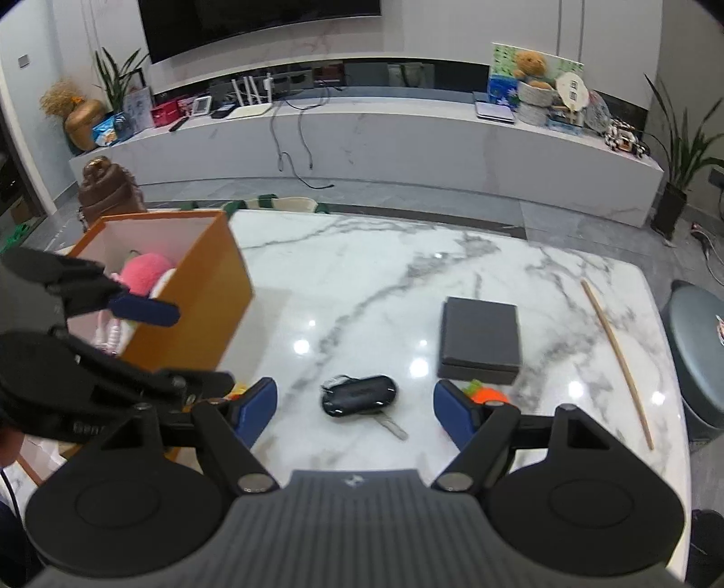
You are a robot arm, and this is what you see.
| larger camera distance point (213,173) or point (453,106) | point (213,173) |
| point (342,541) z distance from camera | 4.2 cm |
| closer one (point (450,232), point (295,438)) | point (295,438) |
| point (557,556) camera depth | 3.3 cm |
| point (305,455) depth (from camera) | 26.3 cm |
